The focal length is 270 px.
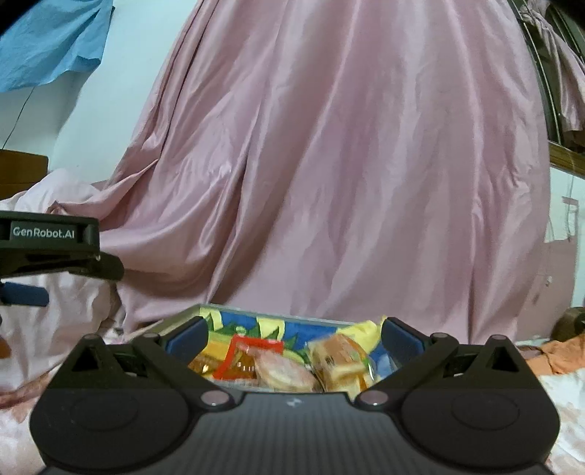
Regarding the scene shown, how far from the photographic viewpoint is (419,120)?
0.467 metres

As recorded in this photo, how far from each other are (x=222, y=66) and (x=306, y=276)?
0.551 metres

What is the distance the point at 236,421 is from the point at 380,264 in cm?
52.6

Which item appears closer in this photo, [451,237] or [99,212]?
[99,212]

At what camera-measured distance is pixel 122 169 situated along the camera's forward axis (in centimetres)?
46.9

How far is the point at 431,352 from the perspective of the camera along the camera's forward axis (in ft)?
0.248

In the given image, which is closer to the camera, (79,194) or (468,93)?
(468,93)

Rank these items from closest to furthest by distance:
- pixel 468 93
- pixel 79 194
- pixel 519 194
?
pixel 519 194 < pixel 468 93 < pixel 79 194

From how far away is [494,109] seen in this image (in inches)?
18.63

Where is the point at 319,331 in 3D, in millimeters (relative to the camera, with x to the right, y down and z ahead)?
(43, 140, 471)

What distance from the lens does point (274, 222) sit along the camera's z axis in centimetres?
61.2

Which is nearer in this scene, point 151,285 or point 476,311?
point 151,285

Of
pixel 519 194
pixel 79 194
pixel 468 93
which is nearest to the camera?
pixel 519 194

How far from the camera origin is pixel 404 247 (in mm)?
532

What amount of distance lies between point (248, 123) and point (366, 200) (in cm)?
30.2

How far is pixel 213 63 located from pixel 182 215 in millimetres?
391

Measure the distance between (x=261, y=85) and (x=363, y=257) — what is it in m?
0.461

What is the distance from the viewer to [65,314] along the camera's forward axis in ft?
1.010

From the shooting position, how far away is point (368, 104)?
1.709 ft

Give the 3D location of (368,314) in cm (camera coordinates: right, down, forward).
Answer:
(15.8, 13.1, 56.4)

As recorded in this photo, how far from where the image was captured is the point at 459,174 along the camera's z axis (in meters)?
0.518

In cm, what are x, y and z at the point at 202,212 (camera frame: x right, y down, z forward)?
(-17.4, -7.7, 48.3)

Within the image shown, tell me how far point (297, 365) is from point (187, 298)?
1.035 ft
